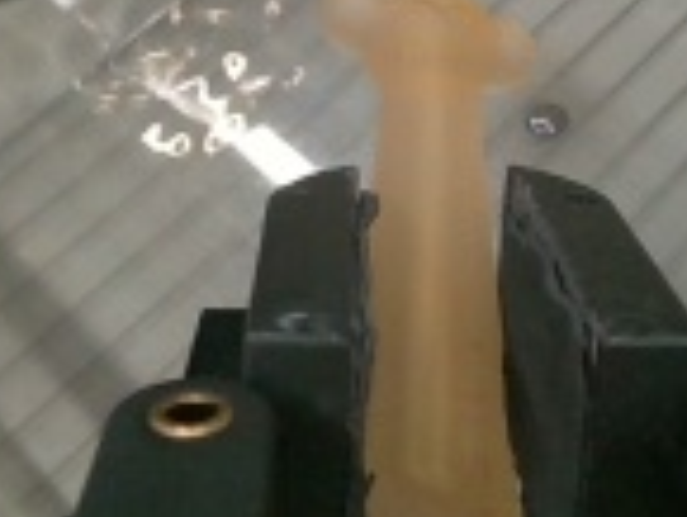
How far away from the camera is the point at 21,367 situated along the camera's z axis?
186 millimetres

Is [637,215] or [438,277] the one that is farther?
[637,215]

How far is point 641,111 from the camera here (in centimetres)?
20.4

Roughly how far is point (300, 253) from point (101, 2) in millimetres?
140

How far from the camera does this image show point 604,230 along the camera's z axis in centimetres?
8.9

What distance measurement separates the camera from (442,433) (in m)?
0.089

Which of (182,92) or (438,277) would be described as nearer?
(438,277)

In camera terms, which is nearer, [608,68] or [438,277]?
[438,277]

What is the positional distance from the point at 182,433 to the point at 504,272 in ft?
0.124

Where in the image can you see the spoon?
(438, 196)

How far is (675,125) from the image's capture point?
20.3 cm

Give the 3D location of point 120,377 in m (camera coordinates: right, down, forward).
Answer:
(-0.040, 0.021, 0.185)

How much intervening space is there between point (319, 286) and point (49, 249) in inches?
4.89

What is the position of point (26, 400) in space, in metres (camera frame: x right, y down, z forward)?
(-0.056, 0.025, 0.184)

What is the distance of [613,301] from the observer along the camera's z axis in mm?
78

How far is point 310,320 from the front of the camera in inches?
3.07

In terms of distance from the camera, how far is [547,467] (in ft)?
0.267

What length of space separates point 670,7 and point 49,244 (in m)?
0.135
